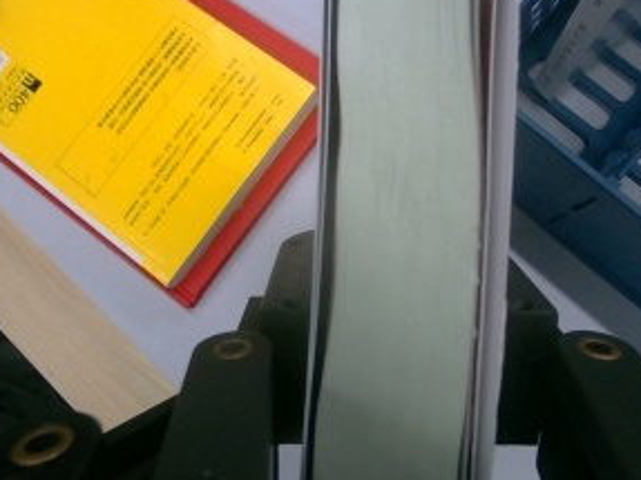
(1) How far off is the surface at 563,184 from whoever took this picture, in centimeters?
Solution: 22.6 cm.
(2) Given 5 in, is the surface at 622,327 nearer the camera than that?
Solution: Nope.
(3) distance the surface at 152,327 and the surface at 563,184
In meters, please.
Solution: 0.252 m.
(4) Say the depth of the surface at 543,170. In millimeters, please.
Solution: 230 mm.
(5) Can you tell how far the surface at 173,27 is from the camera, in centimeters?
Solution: 30.2 cm.
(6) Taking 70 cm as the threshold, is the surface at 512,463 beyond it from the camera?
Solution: Nope.
